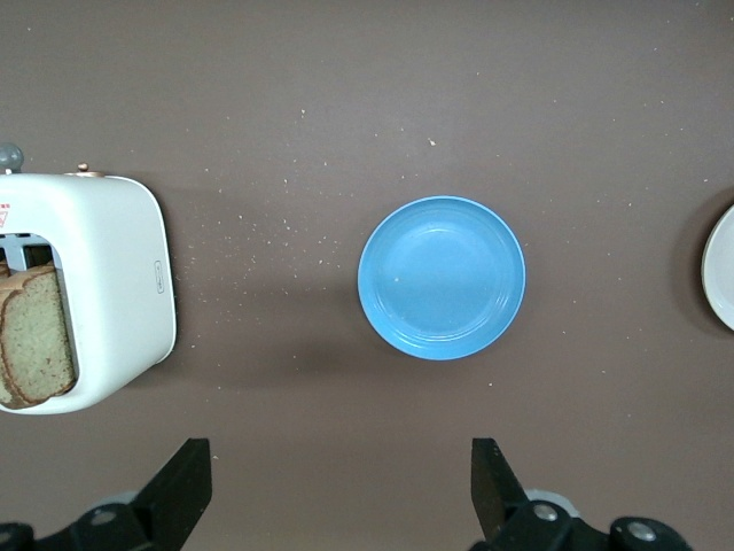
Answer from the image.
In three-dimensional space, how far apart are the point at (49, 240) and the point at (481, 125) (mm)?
453 mm

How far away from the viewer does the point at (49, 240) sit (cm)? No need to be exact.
38 cm

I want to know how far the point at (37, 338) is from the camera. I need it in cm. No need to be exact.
36 cm

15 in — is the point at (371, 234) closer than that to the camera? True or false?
False

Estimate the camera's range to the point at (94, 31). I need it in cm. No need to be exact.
50 cm

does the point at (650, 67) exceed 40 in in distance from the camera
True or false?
False

